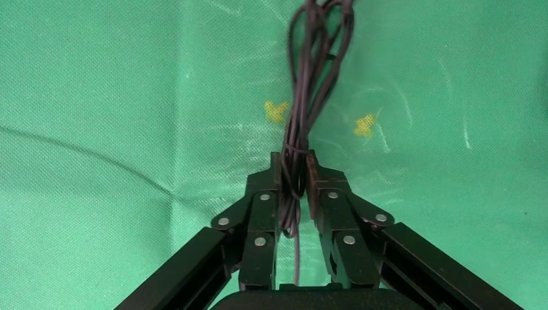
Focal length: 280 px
Q: What's the range from the camera to point 272,126, in cm? Answer in a sentence.
A: The distance from the camera to point 272,126 is 16.7 cm.
Q: Along the viewing direction, how far away is point 23,186, in cm? Answer in a sentence.
A: Point 23,186 is at a depth of 15.7 cm.
Q: Which of point 94,245 and point 341,196 is the camera farther from? Answer in a sentence.
A: Ranking point 94,245 and point 341,196 by depth, the farther comes out as point 94,245.
Q: Estimate the true distance between point 84,213 and point 321,146. (in cm) Answer in a sentence.
A: Going straight from point 84,213 to point 321,146 covers 14.7 cm.
Q: What's the camera's distance to point 84,213, in cm? Answer in a sentence.
A: From the viewpoint of this photo, point 84,213 is 16.4 cm away.
Q: Let me know the depth of point 399,36. (in cm) Answer in a sentence.
A: Judging by eye, point 399,36 is 16.6 cm from the camera.
Q: Estimate the distance between the camera and point 321,146. (in cm) Answer in a sentence.
A: Relative to the camera, point 321,146 sits at a depth of 17.4 cm.
